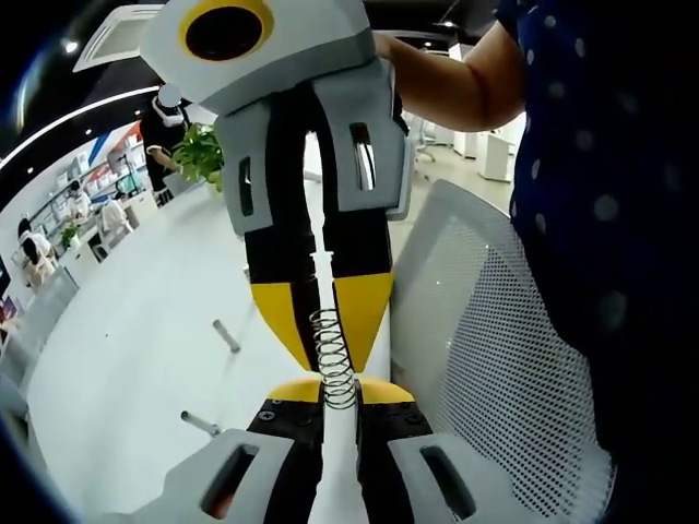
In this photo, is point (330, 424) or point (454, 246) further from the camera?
point (454, 246)

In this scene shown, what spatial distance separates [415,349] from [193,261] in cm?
50.7

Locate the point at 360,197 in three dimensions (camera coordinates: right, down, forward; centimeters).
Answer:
(0.6, -2.6, 8.0)

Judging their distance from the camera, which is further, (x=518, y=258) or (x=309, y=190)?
(x=309, y=190)

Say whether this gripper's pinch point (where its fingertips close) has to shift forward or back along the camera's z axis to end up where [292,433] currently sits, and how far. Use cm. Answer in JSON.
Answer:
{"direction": "back", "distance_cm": 5.6}

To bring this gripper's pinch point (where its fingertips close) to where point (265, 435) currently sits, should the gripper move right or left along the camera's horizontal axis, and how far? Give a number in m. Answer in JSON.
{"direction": "left", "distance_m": 0.028}

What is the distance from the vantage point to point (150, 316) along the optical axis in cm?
33.8

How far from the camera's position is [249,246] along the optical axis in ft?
0.316

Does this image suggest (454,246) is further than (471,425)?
Yes

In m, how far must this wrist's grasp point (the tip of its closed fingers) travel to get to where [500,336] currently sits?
0.127

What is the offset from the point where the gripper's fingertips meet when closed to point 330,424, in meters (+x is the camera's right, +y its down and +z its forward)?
(-0.018, 0.097, 0.081)

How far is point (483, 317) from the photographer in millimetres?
177

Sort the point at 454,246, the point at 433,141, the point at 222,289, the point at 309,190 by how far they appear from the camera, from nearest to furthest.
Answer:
the point at 454,246, the point at 222,289, the point at 309,190, the point at 433,141

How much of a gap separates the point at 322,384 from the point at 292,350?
0.021 meters

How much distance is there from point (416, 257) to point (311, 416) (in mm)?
272

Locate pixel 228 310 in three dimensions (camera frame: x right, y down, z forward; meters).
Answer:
(-0.186, 0.064, 0.335)

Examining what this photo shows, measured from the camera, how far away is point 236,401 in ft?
0.718

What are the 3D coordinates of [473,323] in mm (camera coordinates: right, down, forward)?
(120, 49, 187)

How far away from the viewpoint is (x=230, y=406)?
213mm

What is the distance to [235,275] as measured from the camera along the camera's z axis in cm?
40.5

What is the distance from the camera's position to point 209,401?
21.6 centimetres

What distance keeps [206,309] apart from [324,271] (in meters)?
0.217

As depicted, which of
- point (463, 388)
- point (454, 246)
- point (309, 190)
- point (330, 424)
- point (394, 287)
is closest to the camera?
point (463, 388)

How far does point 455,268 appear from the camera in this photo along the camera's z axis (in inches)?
9.09

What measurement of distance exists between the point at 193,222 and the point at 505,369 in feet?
2.896

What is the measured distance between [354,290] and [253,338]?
25.7 cm

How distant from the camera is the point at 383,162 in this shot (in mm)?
76
